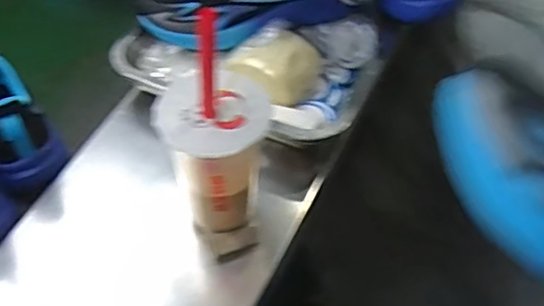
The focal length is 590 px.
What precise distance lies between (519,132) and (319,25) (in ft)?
1.223

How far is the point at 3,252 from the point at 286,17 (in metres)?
0.381

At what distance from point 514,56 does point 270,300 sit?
0.605 metres

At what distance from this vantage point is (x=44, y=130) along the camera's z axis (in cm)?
58.4

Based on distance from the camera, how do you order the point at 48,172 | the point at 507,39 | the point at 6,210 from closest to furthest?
the point at 6,210 → the point at 48,172 → the point at 507,39

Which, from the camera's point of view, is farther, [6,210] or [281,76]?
[281,76]

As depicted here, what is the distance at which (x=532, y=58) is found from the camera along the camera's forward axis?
2.814 ft

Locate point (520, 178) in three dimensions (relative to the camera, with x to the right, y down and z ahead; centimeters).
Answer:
(12.2, 1.3, 30.7)

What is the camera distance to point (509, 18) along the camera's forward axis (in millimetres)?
852

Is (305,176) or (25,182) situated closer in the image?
(25,182)

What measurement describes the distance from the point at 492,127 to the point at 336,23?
0.363m

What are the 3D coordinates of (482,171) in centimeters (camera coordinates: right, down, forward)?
(10.8, 1.0, 31.8)

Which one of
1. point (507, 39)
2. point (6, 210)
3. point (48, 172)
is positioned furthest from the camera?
point (507, 39)

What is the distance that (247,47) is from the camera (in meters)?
0.624

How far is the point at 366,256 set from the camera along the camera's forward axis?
1.118 m

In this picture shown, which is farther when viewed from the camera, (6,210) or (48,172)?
(48,172)

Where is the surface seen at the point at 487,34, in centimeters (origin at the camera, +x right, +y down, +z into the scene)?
(30.2, -16.6, 87.8)

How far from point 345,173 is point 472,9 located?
35.9cm

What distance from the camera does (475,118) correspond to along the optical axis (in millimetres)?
332

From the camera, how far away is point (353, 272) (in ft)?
3.693

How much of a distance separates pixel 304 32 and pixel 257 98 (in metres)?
0.214

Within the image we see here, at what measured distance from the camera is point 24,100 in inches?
21.45

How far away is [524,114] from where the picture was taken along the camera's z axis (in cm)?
32.9
